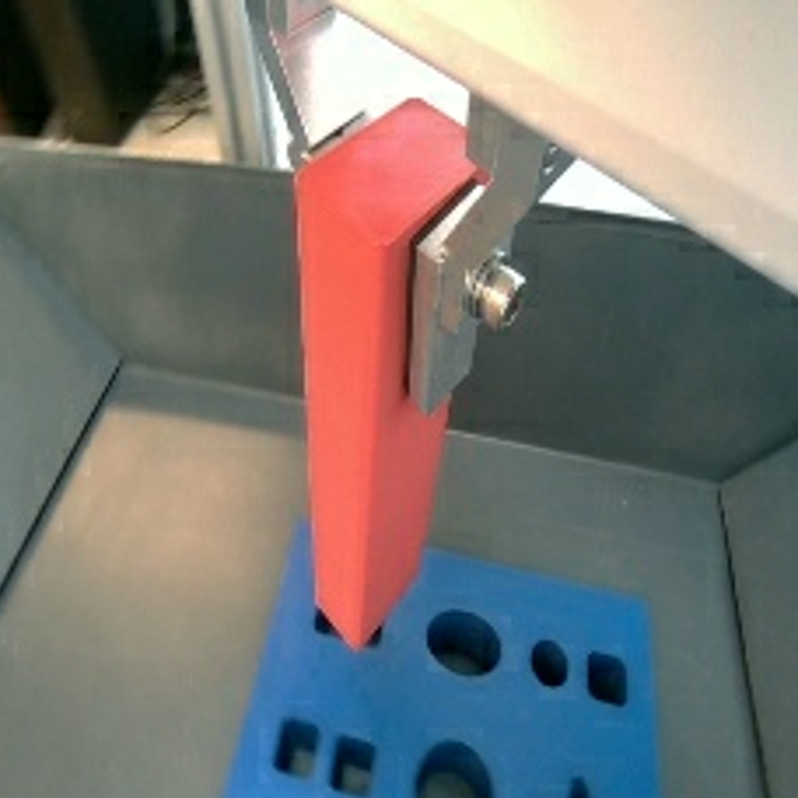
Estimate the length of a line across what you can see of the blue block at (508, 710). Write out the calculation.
True size ≈ 23.0 cm
Edges: (250, 710), (652, 710)
Size in the image = 652 - 250 = 402 px
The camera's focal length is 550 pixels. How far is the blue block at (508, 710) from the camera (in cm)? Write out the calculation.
Depth = focal length · true size / size in the image = 550 · 23.0 / 402 = 31.5 cm
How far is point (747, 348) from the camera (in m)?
0.380
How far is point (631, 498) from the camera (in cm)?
43.4
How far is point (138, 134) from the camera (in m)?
1.943
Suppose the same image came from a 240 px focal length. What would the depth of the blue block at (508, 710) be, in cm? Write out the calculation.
Depth = focal length · true size / size in the image = 240 · 23.0 / 402 = 13.7 cm
